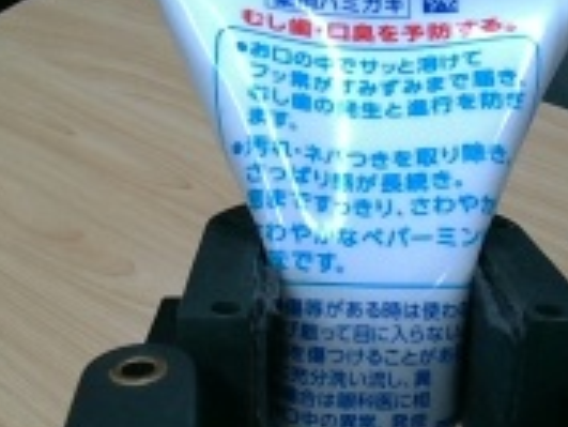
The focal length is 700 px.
[INFO] camera-to-tube located at (377, 126) distance (m): 0.081
[INFO] camera-to-pixel (316, 322) distance (m): 0.085
[INFO] camera-to-pixel (248, 409) distance (m): 0.075
[INFO] camera-to-pixel (341, 319) distance (m): 0.084
